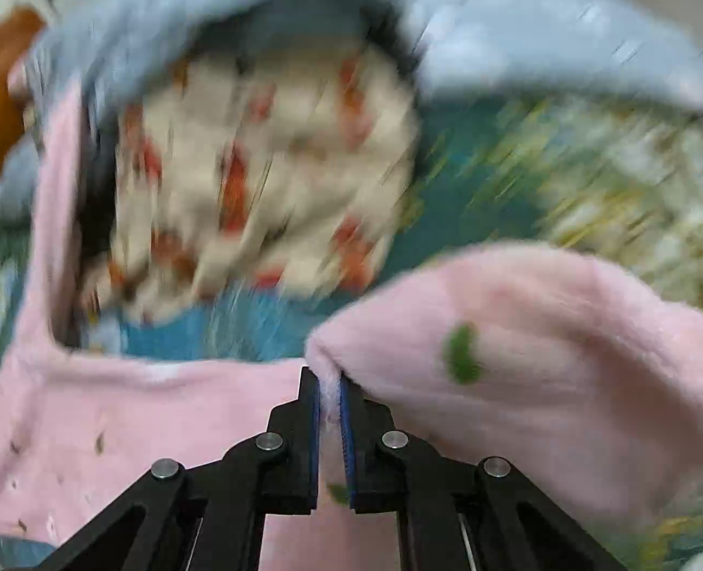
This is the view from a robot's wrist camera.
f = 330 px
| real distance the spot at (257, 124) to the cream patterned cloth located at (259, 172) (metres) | 0.04 |
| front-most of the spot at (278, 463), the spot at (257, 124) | spot at (278, 463) |
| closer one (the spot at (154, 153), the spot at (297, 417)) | spot at (297, 417) |
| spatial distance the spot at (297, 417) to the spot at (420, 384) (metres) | 0.04 |
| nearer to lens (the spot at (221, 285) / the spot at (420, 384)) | spot at (420, 384) |
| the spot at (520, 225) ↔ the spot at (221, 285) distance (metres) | 0.24 |
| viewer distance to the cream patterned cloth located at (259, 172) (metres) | 0.23 |
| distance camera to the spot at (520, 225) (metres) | 0.24 |
